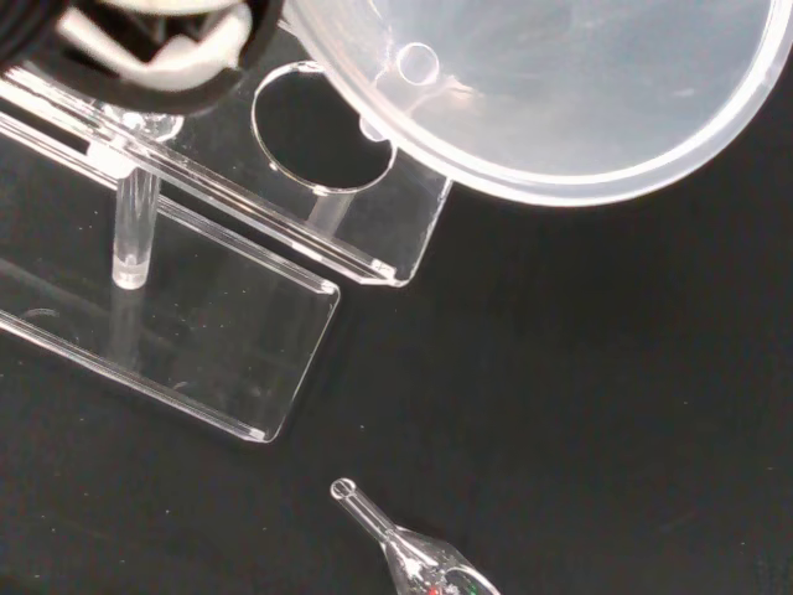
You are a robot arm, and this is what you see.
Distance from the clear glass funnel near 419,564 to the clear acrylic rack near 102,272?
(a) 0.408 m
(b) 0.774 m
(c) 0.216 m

c

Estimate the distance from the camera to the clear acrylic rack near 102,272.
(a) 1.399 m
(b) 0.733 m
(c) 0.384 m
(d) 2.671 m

c

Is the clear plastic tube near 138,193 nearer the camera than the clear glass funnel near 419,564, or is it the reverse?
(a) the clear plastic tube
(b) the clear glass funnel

a

